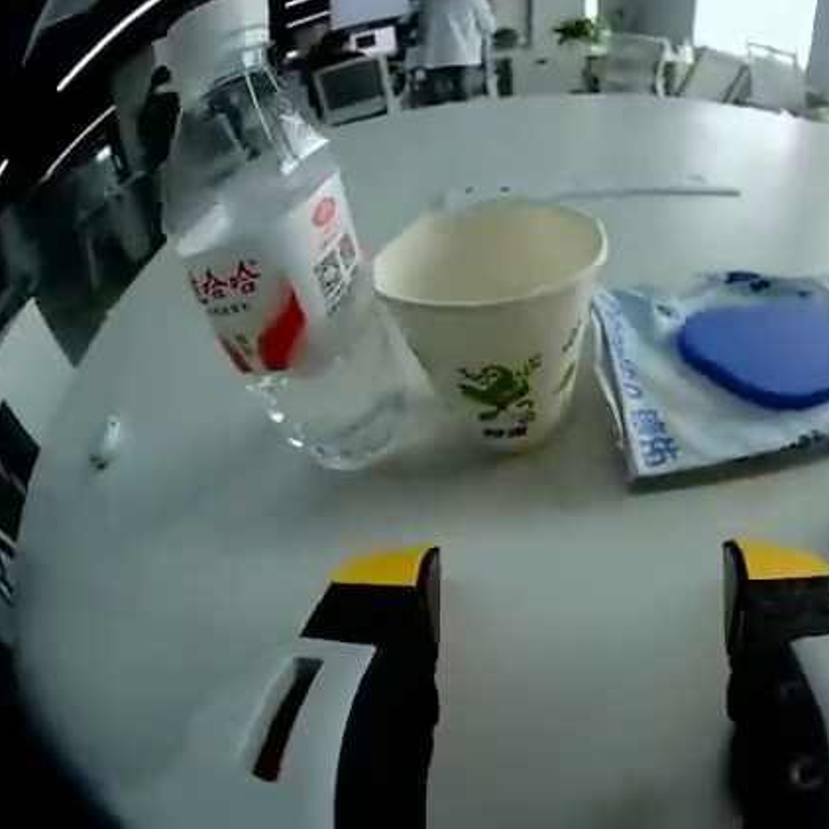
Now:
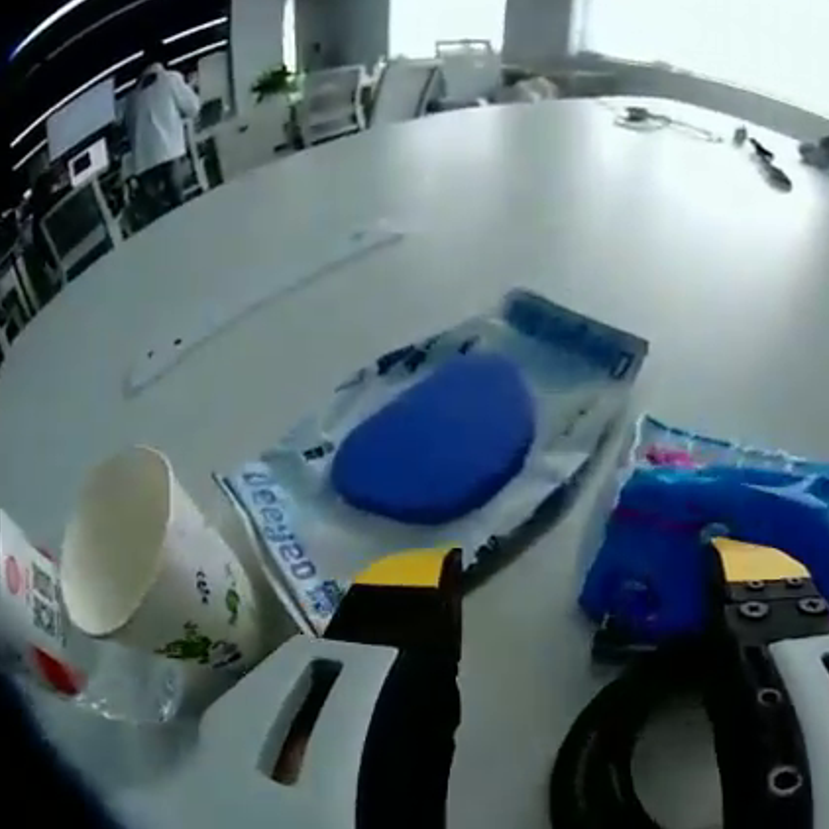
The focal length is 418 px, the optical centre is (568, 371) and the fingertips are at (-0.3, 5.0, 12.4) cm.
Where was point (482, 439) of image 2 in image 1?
[810, 363]
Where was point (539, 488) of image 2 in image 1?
out of view
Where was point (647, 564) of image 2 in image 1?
out of view
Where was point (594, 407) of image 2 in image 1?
out of view
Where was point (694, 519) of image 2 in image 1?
out of view
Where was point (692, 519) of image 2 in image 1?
out of view
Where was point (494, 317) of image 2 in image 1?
[827, 282]
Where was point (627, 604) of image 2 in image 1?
out of view
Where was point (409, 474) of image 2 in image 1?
[752, 360]
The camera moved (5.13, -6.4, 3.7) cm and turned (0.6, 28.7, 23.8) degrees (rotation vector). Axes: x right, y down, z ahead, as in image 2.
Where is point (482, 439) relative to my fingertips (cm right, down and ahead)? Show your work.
Match in image 1: (810, 363)
Lens distortion: too large to triangulate
Depth: about 19.0 cm
Right of the camera = (x - centre x) * depth / focal length = (482 - 568) * 19.0 / 418 = -3.9 cm
Down from the camera = (y - centre y) * depth / focal length = (439 - 371) * 19.0 / 418 = 3.1 cm
From the fingertips = (right, down, depth) - fingertips = (-3.9, 3.1, 19.0) - (-0.3, 5.0, 12.4) = (-3.6, -1.9, 6.6) cm
Would the fingertips close on that exact spot? no
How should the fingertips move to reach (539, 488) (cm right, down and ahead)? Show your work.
Match in image 1: out of view, so can't triangulate
Depth: about 17.4 cm
Right of the camera = (x - centre x) * depth / focal length = (539 - 568) * 17.4 / 418 = -1.2 cm
Down from the camera = (y - centre y) * depth / focal length = (488 - 371) * 17.4 / 418 = 4.9 cm
From the fingertips = (right, down, depth) - fingertips = (-1.2, 4.9, 17.4) - (-0.3, 5.0, 12.4) = (-0.9, -0.1, 5.0) cm
Would the fingertips close on that exact spot? no
